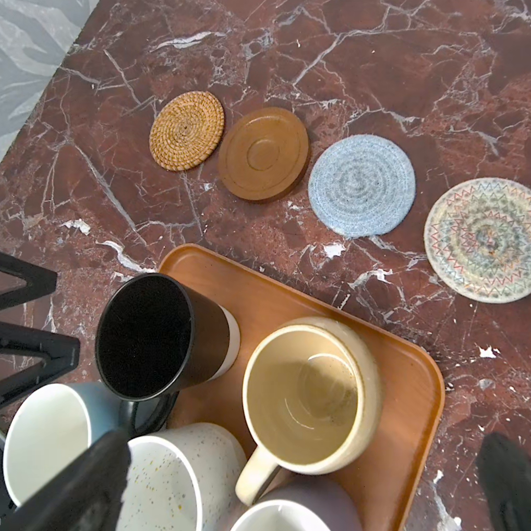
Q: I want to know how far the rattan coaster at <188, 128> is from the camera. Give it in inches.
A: 17.6
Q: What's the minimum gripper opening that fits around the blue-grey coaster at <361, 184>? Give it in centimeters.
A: 10.6
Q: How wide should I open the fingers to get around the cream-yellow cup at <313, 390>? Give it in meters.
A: 0.093
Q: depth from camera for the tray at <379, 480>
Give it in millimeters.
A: 286
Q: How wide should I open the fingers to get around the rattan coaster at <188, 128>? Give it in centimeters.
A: 10.6
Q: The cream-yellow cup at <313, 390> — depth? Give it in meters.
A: 0.316
